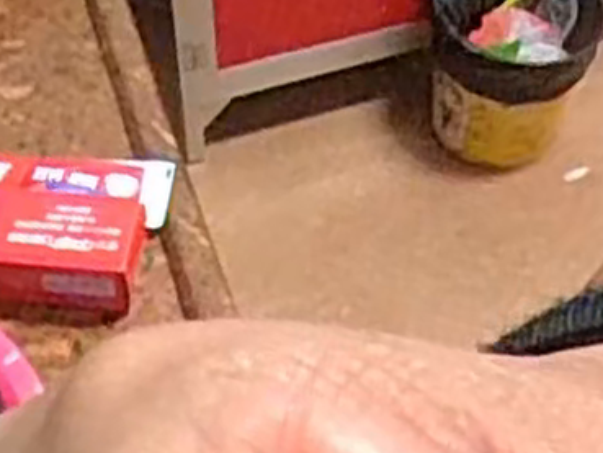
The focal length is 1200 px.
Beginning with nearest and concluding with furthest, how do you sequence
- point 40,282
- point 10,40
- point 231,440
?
point 231,440 < point 40,282 < point 10,40

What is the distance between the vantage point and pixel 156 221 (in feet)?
1.979

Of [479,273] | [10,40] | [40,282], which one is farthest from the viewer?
[479,273]

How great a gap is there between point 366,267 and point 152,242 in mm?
951

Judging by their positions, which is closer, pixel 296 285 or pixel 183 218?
pixel 183 218

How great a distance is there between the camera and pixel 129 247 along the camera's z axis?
0.563 m

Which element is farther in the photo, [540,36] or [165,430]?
[540,36]

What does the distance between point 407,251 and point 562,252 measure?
194 mm

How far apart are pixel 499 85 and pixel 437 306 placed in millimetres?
285

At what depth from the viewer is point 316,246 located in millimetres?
1551

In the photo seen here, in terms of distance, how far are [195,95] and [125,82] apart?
904 millimetres

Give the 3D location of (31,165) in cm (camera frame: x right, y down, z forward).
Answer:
(-13.7, -3.1, 60.9)

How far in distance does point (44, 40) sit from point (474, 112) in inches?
35.29

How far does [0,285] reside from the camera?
56.7 cm

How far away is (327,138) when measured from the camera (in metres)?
1.644

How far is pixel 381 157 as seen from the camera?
1.624 meters

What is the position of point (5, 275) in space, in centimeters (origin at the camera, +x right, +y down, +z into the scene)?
(-13.9, 2.3, 56.3)

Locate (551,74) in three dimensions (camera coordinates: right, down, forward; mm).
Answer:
(300, -183, 1435)

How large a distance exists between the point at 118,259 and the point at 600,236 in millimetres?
1091

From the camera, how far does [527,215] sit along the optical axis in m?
1.568

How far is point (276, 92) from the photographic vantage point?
1617mm

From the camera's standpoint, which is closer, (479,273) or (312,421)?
(312,421)

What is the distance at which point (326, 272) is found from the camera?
1524 millimetres
